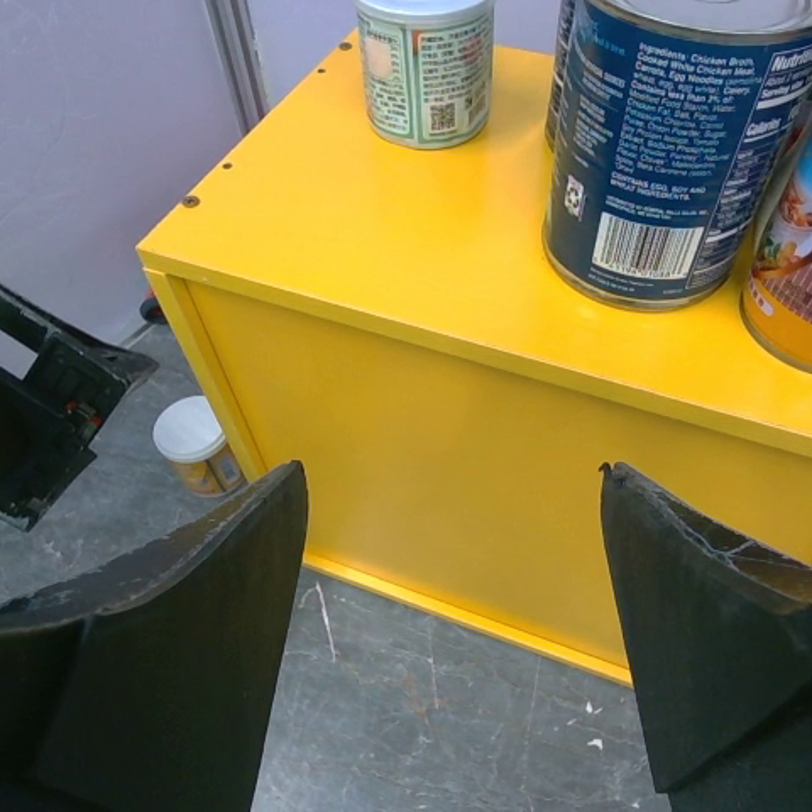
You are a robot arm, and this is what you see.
Q1. The blue-labelled tin at (684, 92) stays put; if you carried the short white-lidded can at (428, 49) there, would you move it right or left across the image?
A1. Right.

Q2. moving the gripper 19 inches forward: do the fingertips end up short of the short white-lidded can at (428, 49)?
A2. No.

Q3. Hey, can you tell me whether the blue-labelled tin at (684, 92) is closer to the camera or farther from it than the short white-lidded can at (428, 49)?
A3. Closer.

